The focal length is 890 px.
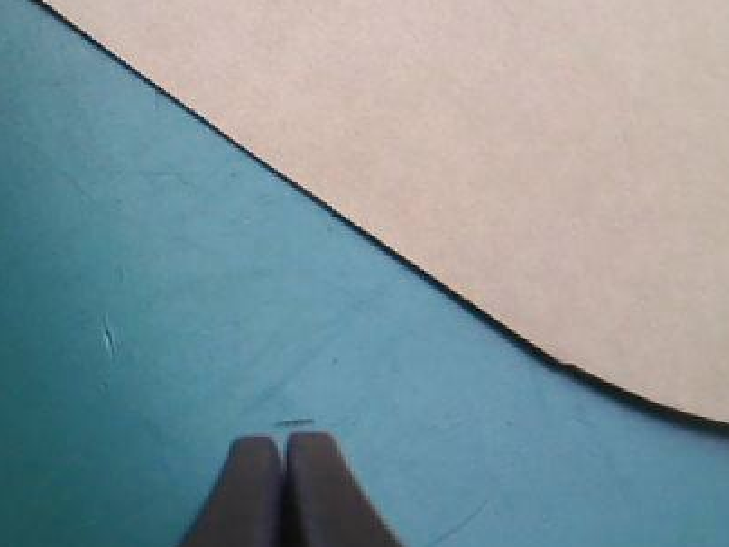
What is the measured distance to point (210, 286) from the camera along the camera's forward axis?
228 millimetres

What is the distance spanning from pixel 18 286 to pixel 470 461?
122 mm

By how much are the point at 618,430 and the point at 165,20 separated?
0.164m

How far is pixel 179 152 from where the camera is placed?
240mm

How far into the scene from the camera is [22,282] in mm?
225

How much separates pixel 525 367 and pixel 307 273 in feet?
0.194

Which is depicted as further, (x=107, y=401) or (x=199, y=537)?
(x=107, y=401)

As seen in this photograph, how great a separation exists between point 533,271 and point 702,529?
0.071 meters

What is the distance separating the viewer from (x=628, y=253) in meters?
0.236

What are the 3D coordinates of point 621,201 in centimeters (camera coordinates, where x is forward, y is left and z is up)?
(24.1, -6.6, 1.9)

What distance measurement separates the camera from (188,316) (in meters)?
0.225

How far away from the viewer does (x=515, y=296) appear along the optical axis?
23.1 cm

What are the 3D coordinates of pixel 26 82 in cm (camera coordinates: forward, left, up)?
(24.4, 9.5, 5.4)

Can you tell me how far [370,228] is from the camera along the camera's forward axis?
0.235 meters

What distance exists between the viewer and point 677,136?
9.76 inches

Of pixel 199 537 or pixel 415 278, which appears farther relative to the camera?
pixel 415 278

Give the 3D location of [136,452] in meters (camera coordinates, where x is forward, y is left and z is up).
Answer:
(0.213, 0.055, -0.044)

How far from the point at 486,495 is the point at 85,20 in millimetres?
170

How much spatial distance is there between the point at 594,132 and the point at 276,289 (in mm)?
95

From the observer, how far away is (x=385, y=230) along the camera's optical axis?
9.24 inches
